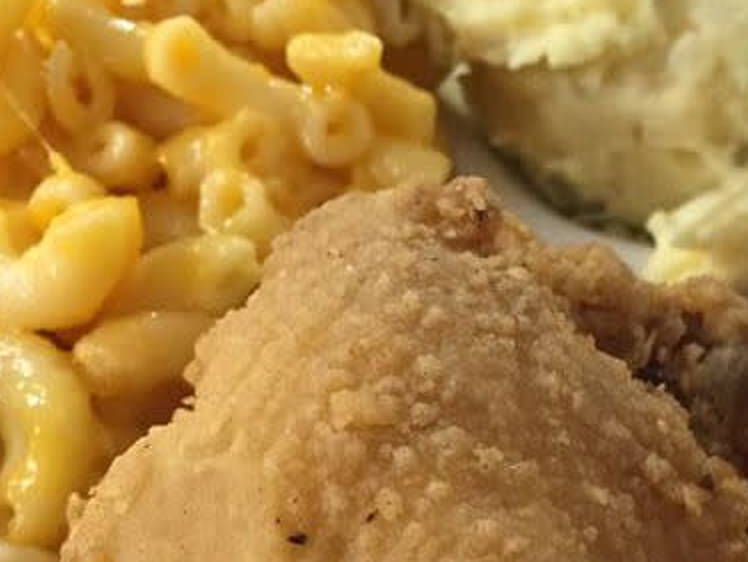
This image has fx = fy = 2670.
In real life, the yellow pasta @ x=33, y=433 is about 1.0 inches long.
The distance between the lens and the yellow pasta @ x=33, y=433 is 12.1 inches.
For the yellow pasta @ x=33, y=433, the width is 0.4 inches.
